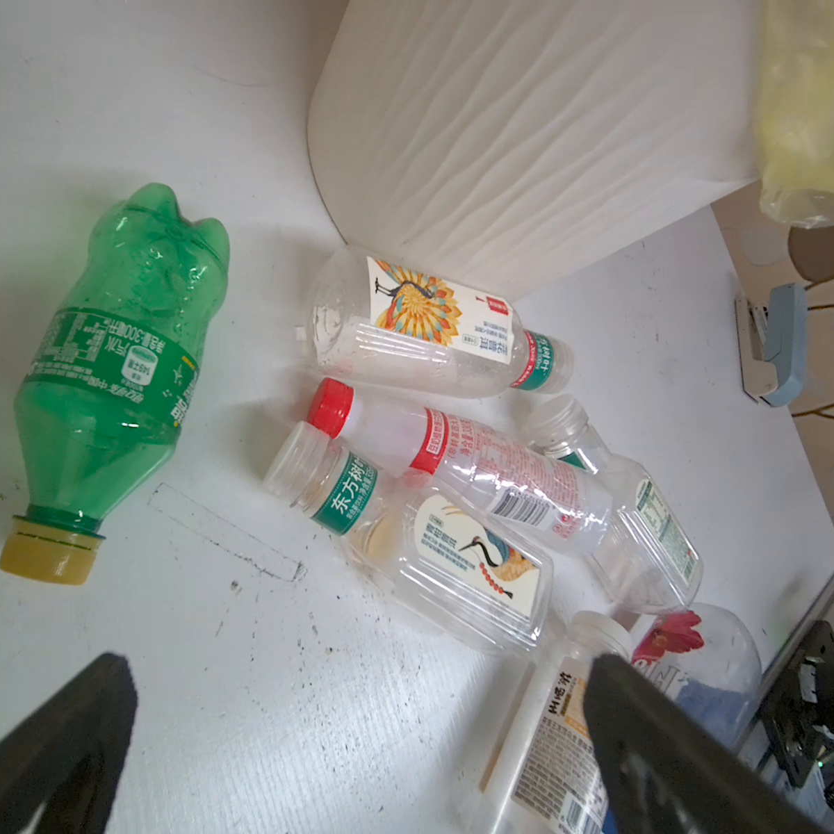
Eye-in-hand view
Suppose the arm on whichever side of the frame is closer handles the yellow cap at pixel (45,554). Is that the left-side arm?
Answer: Yes
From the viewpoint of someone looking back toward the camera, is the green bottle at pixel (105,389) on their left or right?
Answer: Right
